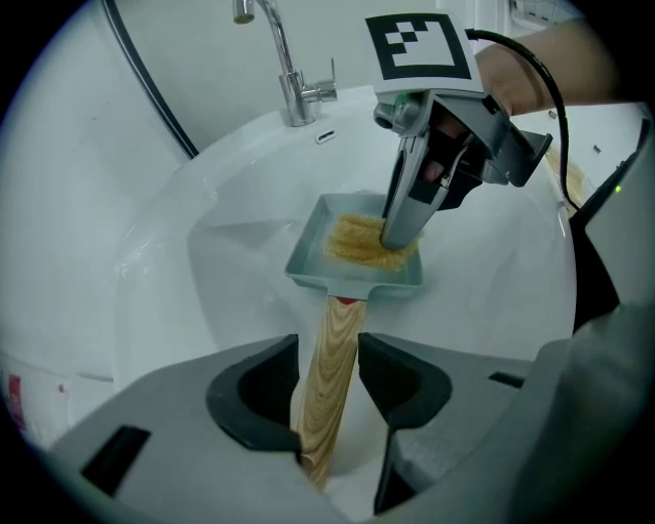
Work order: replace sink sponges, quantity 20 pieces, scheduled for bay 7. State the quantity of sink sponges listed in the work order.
20 pieces
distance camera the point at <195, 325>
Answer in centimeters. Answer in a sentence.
The range from the camera to the point at <195, 325> is 10.9 cm.
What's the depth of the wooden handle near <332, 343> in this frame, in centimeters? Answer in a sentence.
The wooden handle near <332, 343> appears at a camera distance of 10.8 cm.
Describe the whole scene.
Over a white sink with a metal faucet, a gripper in the foreground is around the wood-patterned handle of a pale blue-grey, square pan-like tool. A second hand-held gripper with a black-and-white marker on top presses a yellowish, sponge-like pad into the pan. A person's arm reaches in from the upper right.
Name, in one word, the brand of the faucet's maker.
Unknown
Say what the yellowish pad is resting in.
The pale blue-grey square pan
